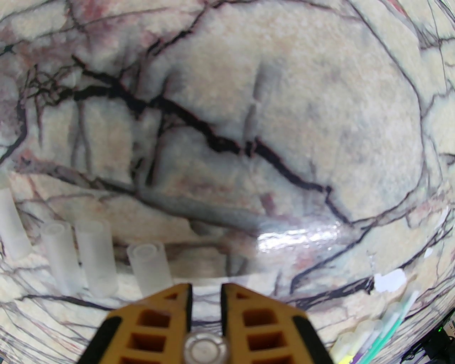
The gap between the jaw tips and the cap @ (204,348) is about 42 millimeters.
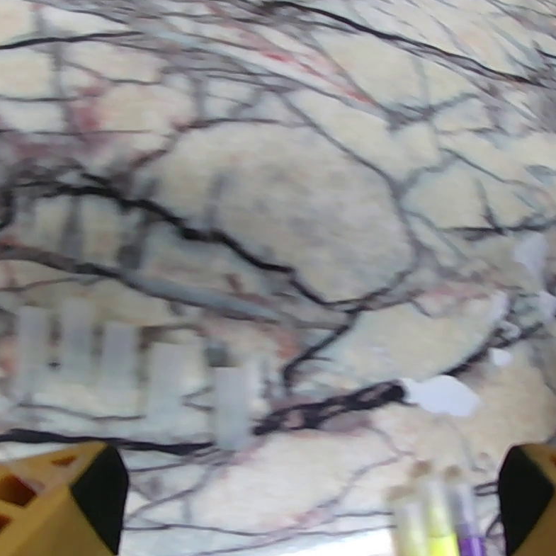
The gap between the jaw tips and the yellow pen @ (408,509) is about 151 millimeters.
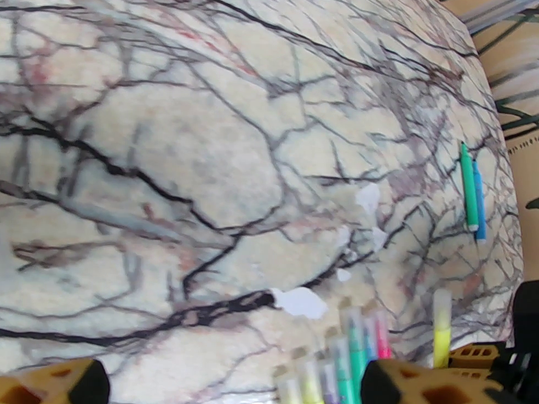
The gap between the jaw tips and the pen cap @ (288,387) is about 157 millimeters.
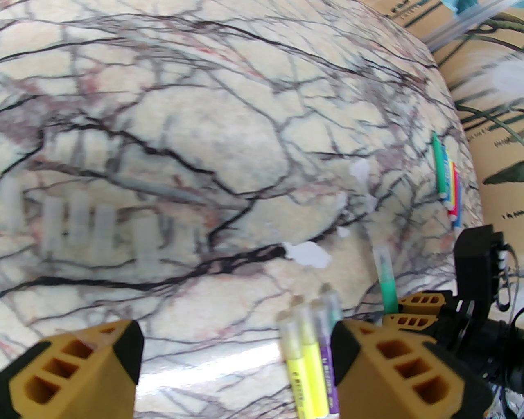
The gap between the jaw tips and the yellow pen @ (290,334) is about 129 millimeters.
